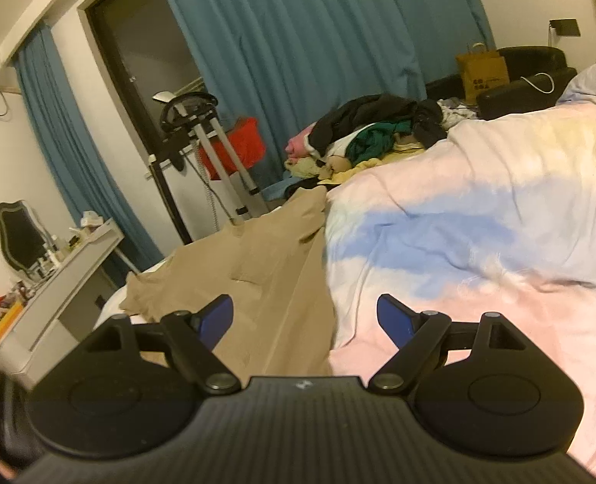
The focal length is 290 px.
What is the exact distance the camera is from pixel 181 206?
170.4 centimetres

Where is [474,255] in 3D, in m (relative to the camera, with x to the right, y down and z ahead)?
(0.211, 0.018, 0.295)

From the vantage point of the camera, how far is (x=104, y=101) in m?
1.349

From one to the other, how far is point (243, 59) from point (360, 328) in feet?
4.718

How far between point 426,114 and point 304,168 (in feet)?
1.954

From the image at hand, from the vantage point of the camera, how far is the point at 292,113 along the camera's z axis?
139.8 cm

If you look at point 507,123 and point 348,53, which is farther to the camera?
point 348,53

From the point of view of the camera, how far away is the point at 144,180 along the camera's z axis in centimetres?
162.9

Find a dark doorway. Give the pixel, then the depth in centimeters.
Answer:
[139,81], 144.5 centimeters

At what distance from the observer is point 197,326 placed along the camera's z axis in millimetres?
91

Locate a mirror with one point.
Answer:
(17, 231)

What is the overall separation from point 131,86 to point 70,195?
0.852 metres

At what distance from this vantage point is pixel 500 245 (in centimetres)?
28.9

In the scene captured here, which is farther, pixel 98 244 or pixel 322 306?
pixel 98 244

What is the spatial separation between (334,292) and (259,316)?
0.108 meters

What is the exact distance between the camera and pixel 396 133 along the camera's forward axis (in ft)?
3.492

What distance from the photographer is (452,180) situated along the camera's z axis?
1.418ft

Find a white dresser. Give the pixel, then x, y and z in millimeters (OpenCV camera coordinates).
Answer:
[70,270], at (-1167, 155, 1114)

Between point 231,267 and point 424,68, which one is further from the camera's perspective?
point 424,68

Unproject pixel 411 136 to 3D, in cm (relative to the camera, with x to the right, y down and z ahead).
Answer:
(46.9, -43.7, 105.5)
